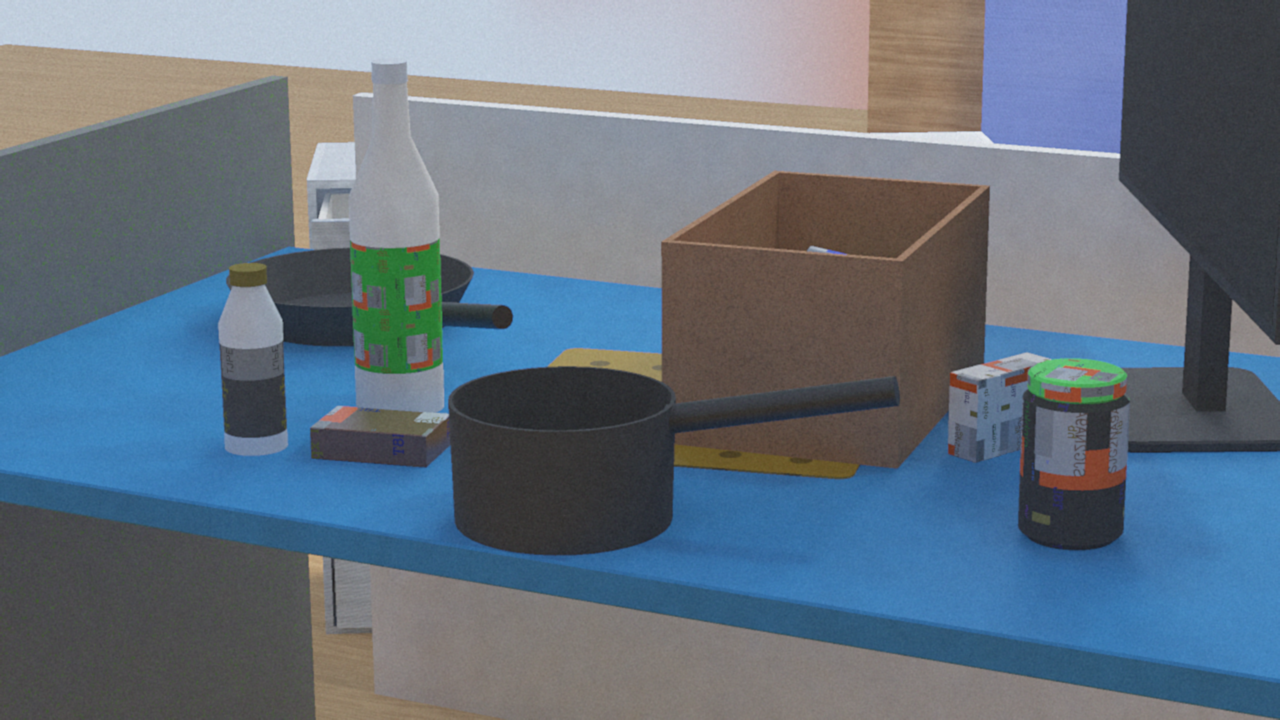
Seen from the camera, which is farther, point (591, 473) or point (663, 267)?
point (663, 267)

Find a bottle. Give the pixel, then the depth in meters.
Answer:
(252,366), 2.049 meters

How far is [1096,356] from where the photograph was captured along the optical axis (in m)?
2.341

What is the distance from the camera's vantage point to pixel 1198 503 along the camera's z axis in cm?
194.3

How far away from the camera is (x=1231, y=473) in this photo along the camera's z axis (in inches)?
79.23

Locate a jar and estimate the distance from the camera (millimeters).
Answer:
(1073,454), 1819 millimeters

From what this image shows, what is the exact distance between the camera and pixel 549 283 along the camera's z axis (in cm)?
261.7

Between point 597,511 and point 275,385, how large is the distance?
36.2 centimetres

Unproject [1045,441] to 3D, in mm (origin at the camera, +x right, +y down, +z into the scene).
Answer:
(292, 59, 1826)

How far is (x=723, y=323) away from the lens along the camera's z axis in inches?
80.41

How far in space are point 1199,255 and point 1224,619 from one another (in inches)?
17.94

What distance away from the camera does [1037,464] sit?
1836 mm

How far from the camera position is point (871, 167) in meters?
2.651

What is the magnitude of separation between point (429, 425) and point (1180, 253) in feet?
2.850

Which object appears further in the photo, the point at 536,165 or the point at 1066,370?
the point at 536,165

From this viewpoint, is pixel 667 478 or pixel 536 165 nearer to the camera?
pixel 667 478

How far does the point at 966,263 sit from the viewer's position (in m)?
2.185

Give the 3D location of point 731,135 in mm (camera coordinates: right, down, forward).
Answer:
(98, -240, 2711)

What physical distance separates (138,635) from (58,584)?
0.508ft
